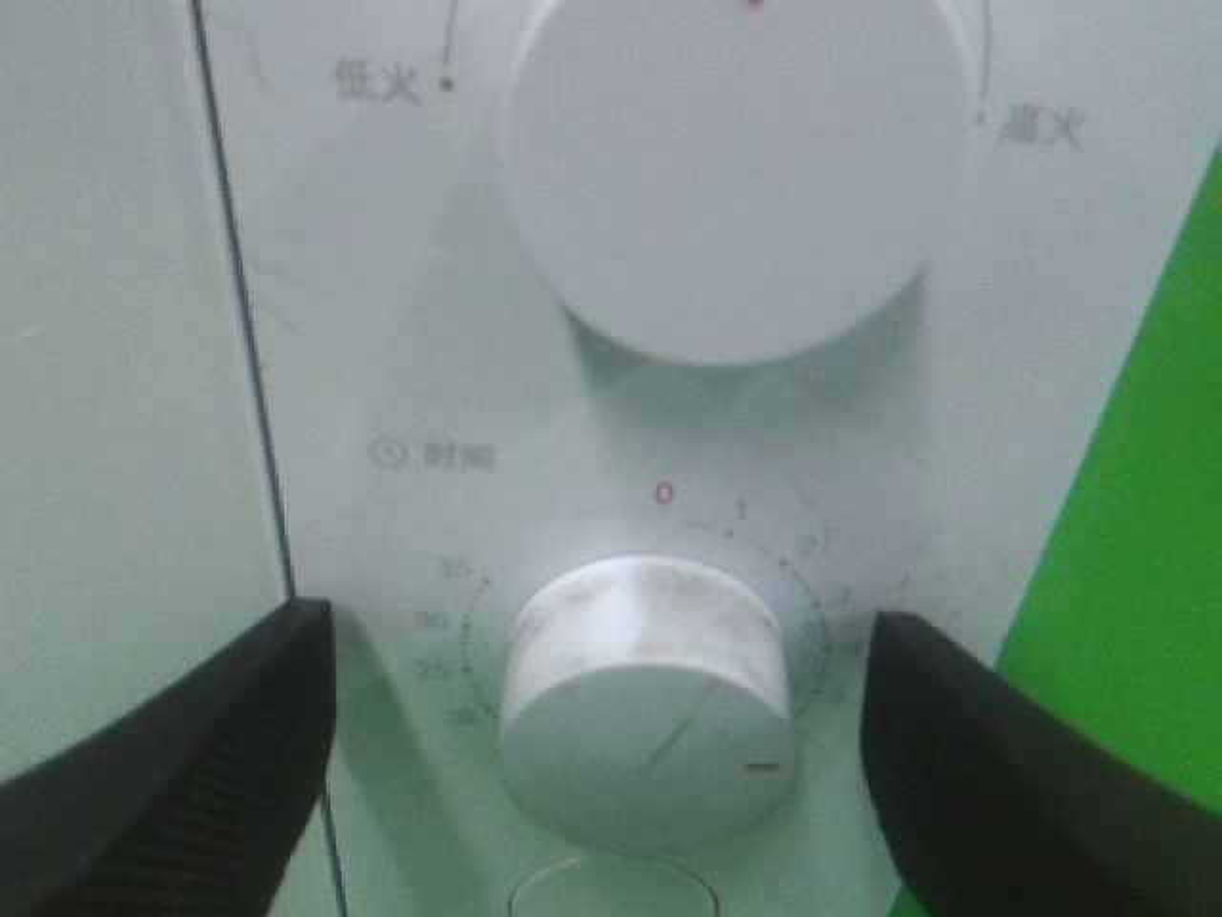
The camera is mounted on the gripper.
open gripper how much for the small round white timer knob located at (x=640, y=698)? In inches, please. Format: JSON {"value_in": 1.4}
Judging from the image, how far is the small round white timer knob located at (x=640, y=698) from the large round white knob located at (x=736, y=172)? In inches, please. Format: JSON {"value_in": 2.4}
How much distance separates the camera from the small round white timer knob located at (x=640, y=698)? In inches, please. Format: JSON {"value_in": 4.3}
